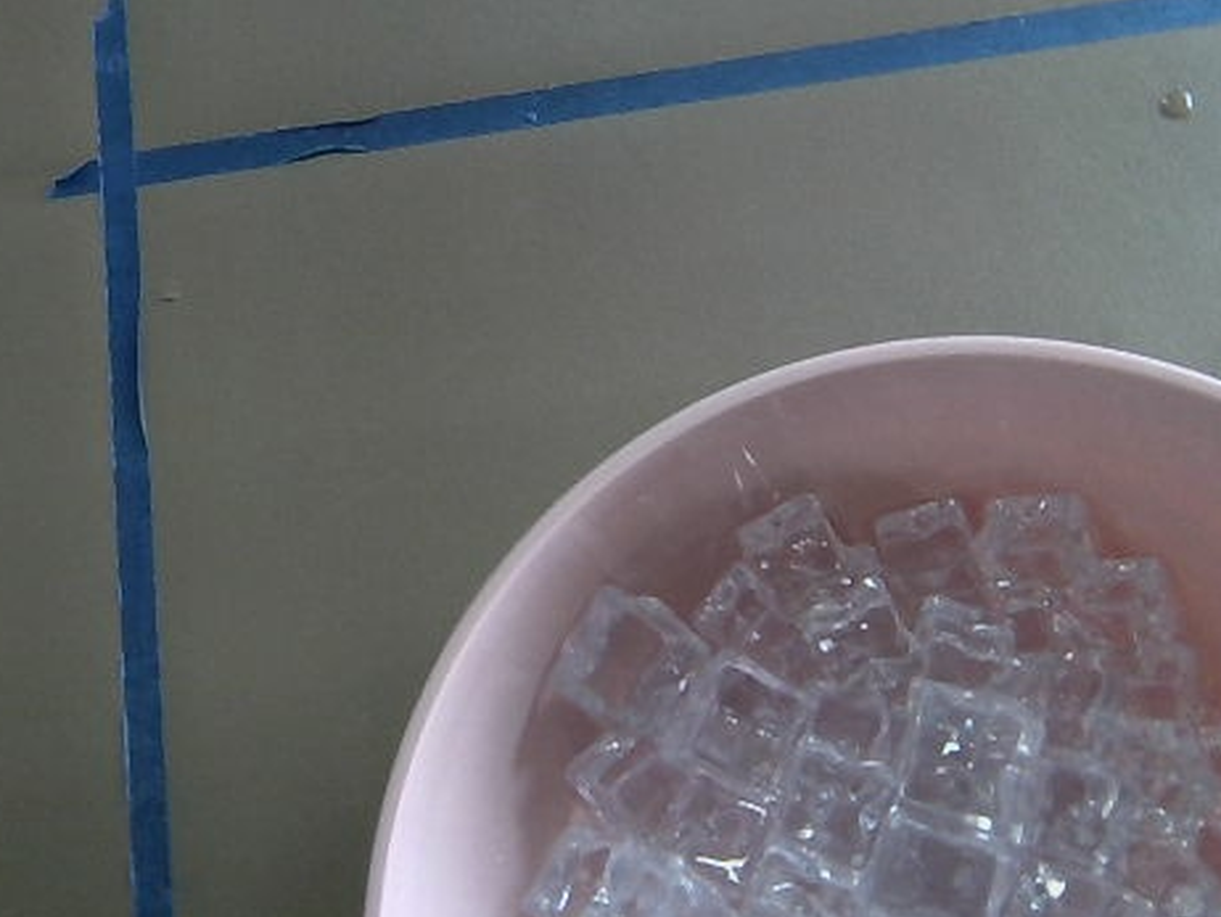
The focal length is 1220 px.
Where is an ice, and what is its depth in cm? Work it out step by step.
Location: (630, 656)
Endpoints: (589, 715), (664, 607)
Apparent size = sqrt((664 - 589)^2 + (715 - 607)^2) = 131 px
Real size: about 2.8 cm
Distance = focal length * real size / apparent size = 1220 * 2.8 / 131 = 26.1 cm
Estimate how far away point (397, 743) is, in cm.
30.1
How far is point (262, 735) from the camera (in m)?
0.304
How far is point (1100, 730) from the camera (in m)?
0.247
